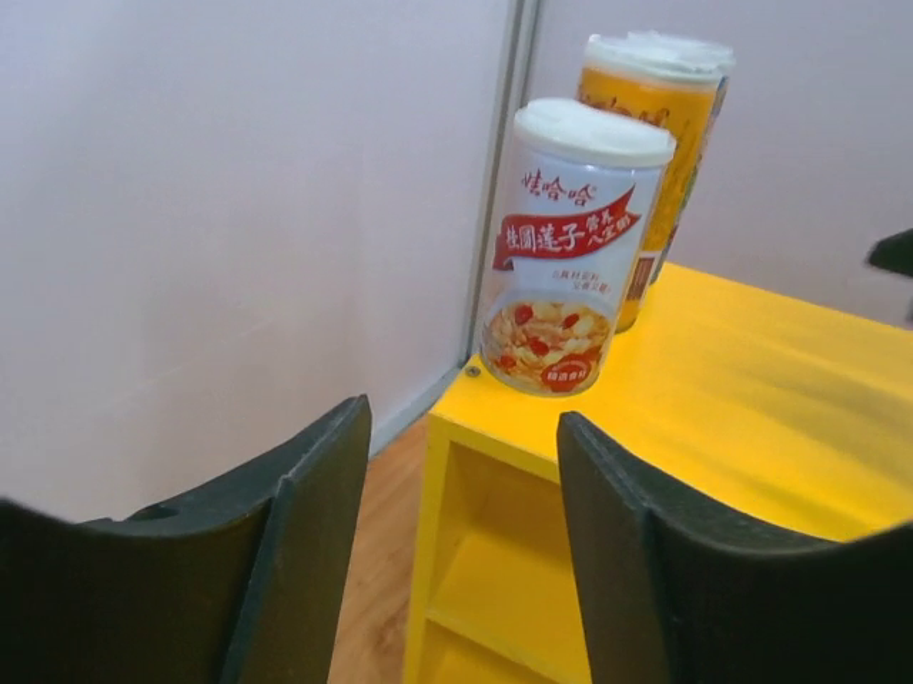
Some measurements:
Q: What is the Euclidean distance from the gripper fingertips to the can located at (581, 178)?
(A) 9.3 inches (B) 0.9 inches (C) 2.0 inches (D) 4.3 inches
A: (D) 4.3 inches
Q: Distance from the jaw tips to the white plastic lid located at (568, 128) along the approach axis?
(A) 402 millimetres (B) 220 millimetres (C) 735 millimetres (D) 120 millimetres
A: (D) 120 millimetres
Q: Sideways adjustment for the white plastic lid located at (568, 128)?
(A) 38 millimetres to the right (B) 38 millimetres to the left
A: (A) 38 millimetres to the right
